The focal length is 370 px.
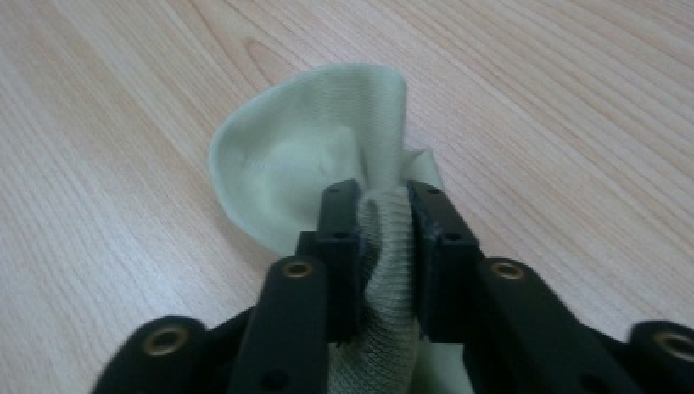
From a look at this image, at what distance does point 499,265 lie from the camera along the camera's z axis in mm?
72

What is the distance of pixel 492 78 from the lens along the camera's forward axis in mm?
139

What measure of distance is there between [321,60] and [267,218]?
7.2 cm

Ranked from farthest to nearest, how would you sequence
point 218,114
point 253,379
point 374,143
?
1. point 218,114
2. point 374,143
3. point 253,379

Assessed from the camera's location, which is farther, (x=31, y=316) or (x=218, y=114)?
(x=218, y=114)

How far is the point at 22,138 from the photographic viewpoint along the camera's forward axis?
0.121m

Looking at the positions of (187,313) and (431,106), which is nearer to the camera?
(187,313)

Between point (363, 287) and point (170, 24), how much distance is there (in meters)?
0.128

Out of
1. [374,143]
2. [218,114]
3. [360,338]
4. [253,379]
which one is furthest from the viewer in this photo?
[218,114]

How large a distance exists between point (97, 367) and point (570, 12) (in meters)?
0.210

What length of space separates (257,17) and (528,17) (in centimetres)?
11.1

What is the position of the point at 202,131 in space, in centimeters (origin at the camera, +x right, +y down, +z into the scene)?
(-4.9, -2.2, 12.6)

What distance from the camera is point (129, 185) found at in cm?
11.7

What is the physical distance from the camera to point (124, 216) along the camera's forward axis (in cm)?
11.3

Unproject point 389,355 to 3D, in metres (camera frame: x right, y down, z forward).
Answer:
(0.009, 0.036, 0.083)

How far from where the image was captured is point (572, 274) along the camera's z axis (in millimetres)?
112

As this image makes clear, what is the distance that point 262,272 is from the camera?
10.6 cm

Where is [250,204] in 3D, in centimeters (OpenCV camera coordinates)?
(-2.6, 0.2, 9.8)

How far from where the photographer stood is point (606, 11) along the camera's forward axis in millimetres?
155

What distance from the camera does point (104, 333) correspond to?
0.330 ft

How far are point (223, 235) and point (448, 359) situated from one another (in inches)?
2.80

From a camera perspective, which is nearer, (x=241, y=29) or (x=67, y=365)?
(x=67, y=365)

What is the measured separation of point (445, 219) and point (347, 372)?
41 mm
